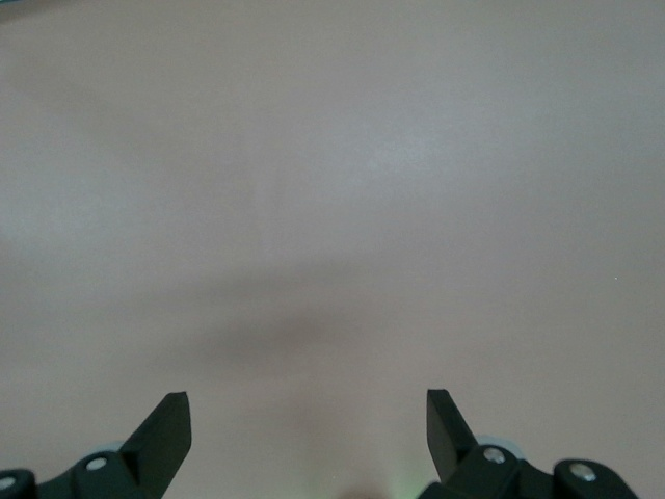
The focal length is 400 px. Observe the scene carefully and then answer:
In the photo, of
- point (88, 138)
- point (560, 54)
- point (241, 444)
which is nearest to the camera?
point (560, 54)

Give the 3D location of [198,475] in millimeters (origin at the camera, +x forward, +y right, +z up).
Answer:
(730, -249, -411)

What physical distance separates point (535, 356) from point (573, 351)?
0.062 meters

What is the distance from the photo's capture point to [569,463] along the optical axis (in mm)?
98

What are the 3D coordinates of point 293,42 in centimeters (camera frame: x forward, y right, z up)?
(62.7, -6.5, 32.8)

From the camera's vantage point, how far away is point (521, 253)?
25.62 inches

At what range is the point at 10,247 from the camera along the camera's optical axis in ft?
2.275

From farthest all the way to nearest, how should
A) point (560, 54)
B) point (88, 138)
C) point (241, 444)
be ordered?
point (241, 444) > point (88, 138) > point (560, 54)

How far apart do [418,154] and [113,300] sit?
0.573 m

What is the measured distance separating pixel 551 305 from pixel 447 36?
45.9 cm

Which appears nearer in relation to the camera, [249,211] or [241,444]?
[249,211]

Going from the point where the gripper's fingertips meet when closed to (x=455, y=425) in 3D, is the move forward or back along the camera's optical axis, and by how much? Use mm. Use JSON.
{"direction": "back", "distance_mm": 44}

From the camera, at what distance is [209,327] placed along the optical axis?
0.693m

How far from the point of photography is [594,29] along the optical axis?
603mm

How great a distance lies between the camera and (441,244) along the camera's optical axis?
656 millimetres

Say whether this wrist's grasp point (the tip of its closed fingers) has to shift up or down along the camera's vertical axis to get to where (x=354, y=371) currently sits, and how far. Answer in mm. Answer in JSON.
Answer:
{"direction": "down", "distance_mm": 147}

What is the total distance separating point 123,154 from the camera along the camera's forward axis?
66.2 cm

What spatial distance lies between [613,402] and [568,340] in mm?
136

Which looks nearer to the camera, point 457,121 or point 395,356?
point 457,121

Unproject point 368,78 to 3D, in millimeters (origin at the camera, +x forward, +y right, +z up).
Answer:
(628, 52, 271)

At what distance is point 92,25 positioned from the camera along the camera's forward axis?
639 millimetres

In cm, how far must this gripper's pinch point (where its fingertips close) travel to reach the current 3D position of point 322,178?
51.9

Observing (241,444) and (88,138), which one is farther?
(241,444)

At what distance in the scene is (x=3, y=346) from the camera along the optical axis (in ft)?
2.352

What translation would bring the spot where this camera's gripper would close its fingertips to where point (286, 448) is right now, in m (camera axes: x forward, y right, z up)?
(0.551, -0.076, -0.293)

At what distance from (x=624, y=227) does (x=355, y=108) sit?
1.541 ft

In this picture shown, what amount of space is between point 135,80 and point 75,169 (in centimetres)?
18.2
